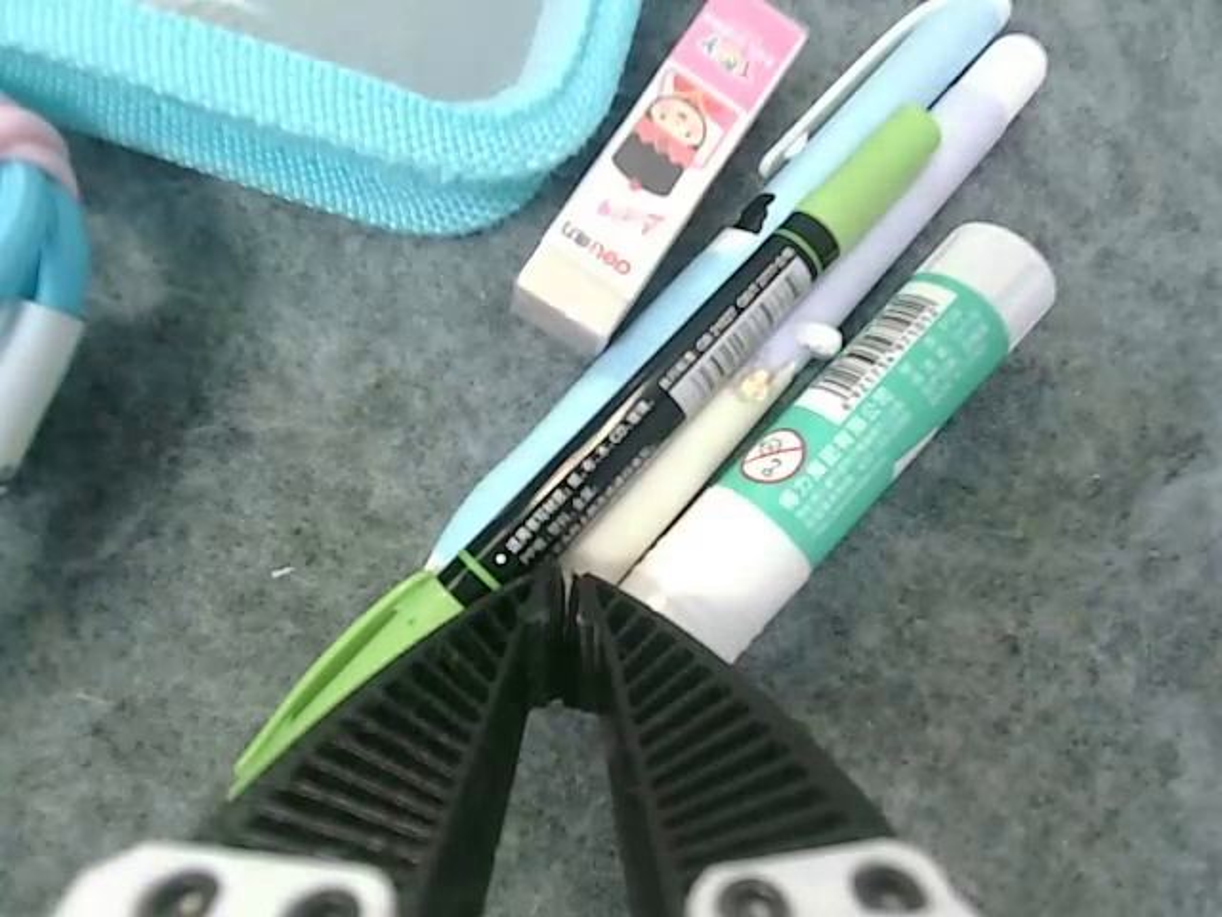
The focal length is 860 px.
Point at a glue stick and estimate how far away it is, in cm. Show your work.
Location: (841, 440)
Edge pixels: (800, 393), (895, 479)
Apparent size = √((895 - 800)² + (479 - 393)²) = 128 px
True size ≈ 1.9 cm
Depth = focal length × true size / apparent size = 860 × 1.9 / 128 = 12.8 cm
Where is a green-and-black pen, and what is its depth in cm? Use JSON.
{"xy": [707, 346], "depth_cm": 12.3}
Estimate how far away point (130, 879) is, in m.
0.070
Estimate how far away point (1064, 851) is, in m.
0.138
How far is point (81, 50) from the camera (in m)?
0.104
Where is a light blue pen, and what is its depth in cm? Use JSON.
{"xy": [632, 362], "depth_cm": 12.7}
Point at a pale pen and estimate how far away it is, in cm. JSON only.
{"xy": [976, 96], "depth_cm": 14.1}
